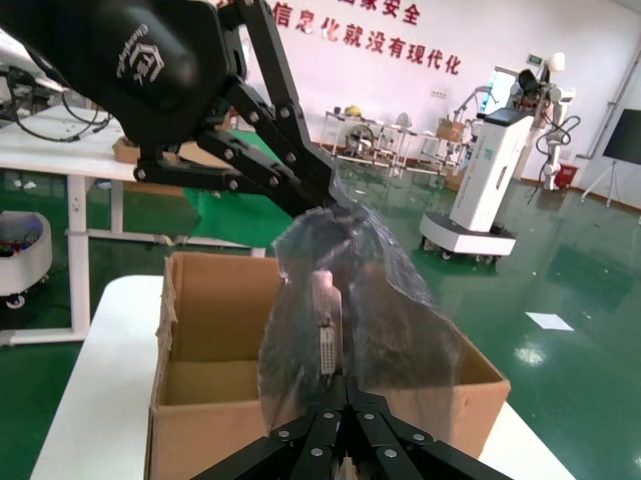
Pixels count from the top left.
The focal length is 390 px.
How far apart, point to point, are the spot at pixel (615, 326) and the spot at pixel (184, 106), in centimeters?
Around 326.5 centimeters
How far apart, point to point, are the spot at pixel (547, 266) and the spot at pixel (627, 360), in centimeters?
Around 134.1 centimeters
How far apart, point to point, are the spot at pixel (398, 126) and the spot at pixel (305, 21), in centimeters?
Around 206.9 centimeters
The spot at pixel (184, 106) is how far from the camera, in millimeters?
Around 195 millimeters
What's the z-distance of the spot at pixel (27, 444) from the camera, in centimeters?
Around 109.2 centimeters
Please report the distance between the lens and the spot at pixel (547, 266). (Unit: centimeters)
Around 349.0 centimeters
